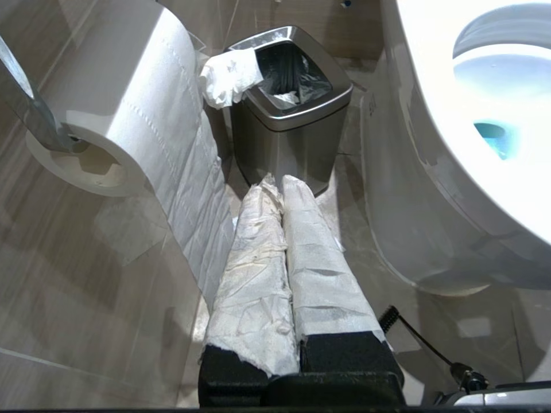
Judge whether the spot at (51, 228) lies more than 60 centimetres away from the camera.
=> nope
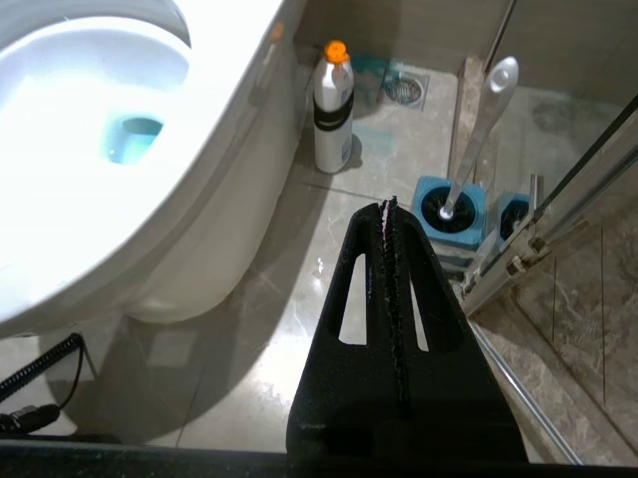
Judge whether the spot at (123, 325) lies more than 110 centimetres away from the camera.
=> nope
